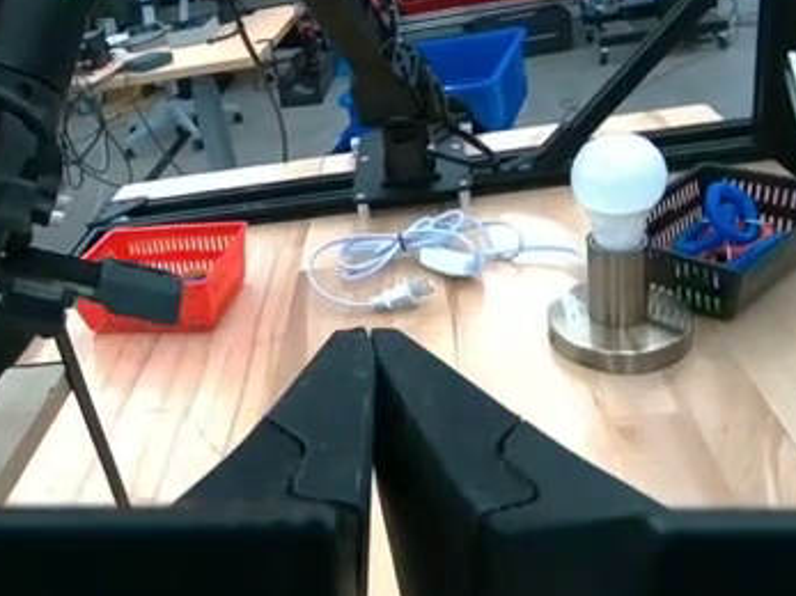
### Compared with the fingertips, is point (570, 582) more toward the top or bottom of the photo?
bottom

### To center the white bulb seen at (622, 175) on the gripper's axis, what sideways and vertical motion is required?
19.2 centimeters right and 6.8 centimeters down

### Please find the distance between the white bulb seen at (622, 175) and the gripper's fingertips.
41.5 centimeters

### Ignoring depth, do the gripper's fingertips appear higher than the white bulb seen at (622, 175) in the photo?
no

